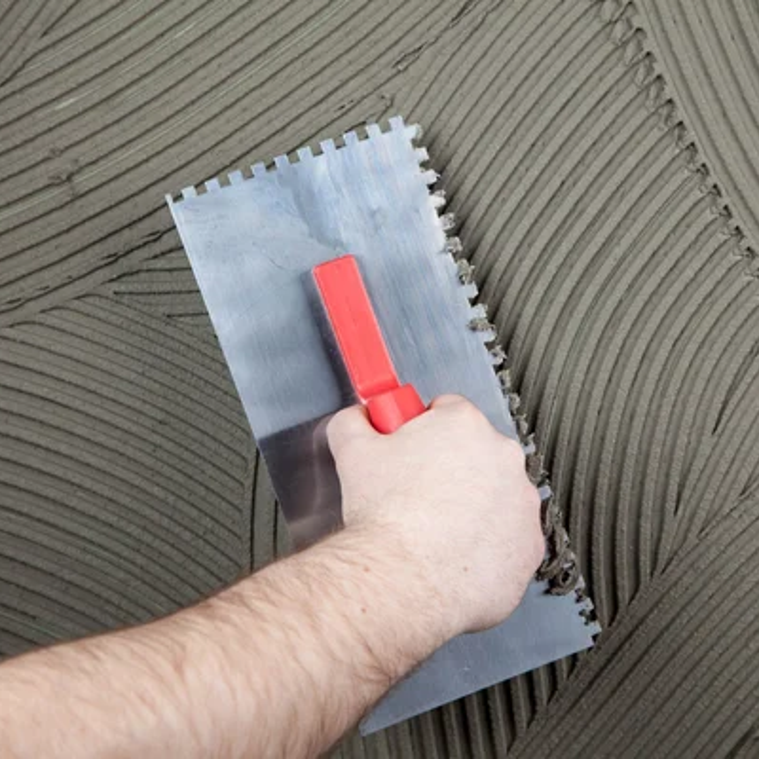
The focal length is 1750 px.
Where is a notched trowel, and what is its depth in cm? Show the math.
Location: (315, 369)
Opposite edges: (276, 158), (498, 682)
Size in the image = √((498 - 276)² + (682 - 158)²) = 569 px
Physical size ≈ 27.5 cm
Distance = focal length × physical size / size in the image = 1750 × 27.5 / 569 = 84.6 cm
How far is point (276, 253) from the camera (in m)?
0.841
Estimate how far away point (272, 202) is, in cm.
84.6
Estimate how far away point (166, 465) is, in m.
0.896
